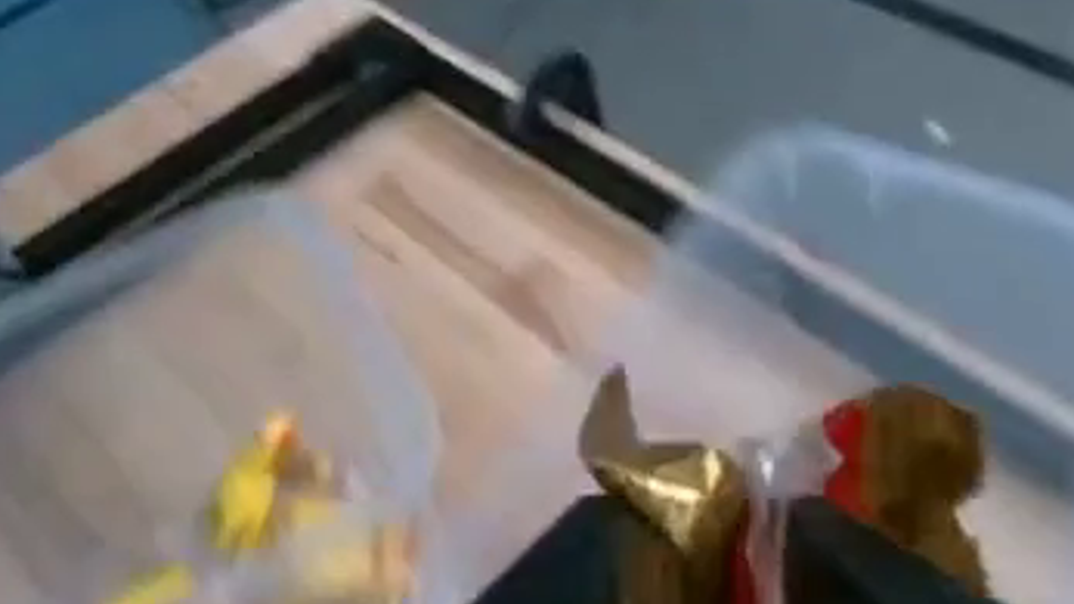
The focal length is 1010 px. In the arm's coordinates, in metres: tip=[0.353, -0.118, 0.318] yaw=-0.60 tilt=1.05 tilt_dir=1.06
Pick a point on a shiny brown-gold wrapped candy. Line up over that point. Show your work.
Shiny brown-gold wrapped candy: pixel (676, 590)
Where the gripper would land: (716, 534)
Error right in the picture ≈ -0.004 m
Error up in the picture ≈ -0.008 m
Picture right, in the arm's axes = (cos(yaw), sin(yaw)) = (cos(-0.60), sin(-0.60)) = (0.825, -0.565)
Picture up, in the arm's axes = (-sin(yaw), cos(yaw)) = (0.565, 0.825)
Move = error right × picture right + error up × picture up = -0.004 × (0.825, -0.565) + (-0.008) × (0.565, 0.825) = (-0.008, -0.004) m
Target = tip + move = (0.353, -0.118) + (-0.008, -0.004) = (0.345, -0.122) m
Distance to move = √((-0.008)² + (-0.004)²) = 0.009 m
Lined up already (within 0.02 m)? 0.009 < 0.02, so yes
